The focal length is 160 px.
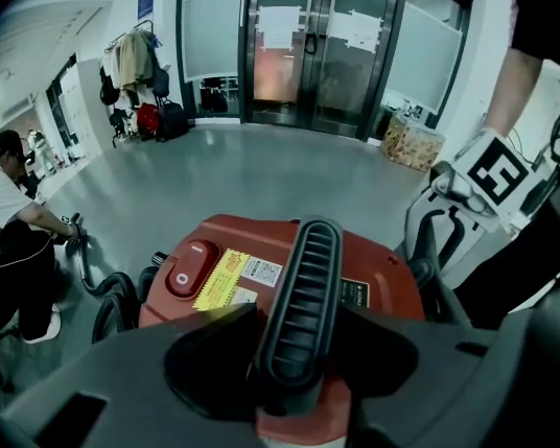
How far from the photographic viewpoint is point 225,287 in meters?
0.124

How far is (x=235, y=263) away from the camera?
0.138m

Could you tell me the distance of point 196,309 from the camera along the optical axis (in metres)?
0.116

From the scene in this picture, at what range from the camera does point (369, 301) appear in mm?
112

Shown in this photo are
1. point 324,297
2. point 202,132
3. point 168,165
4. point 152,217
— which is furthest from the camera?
point 202,132

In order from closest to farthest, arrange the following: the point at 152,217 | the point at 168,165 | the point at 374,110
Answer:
the point at 152,217
the point at 168,165
the point at 374,110

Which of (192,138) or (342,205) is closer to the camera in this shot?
(342,205)

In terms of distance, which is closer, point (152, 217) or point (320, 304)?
point (320, 304)

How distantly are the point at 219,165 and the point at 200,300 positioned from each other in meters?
1.232

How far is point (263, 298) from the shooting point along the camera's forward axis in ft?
0.390

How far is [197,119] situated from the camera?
78.55 inches

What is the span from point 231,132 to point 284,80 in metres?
0.919

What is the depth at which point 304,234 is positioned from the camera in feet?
0.378

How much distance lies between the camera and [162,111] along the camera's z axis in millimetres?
1406

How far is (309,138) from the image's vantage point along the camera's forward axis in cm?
168.7

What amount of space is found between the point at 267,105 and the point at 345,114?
3.332ft

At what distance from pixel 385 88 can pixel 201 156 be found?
214.4 cm

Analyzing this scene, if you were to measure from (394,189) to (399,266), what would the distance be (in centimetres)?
129.8

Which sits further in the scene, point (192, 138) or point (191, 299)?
point (192, 138)

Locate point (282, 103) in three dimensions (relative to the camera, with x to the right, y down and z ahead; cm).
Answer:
(1.4, -155.9, 175.1)

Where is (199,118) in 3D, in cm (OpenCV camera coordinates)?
(-123.9, -157.9, 198.8)

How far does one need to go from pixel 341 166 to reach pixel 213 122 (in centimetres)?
197.9

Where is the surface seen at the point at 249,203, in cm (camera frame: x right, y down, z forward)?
(-17.3, -11.7, 87.1)
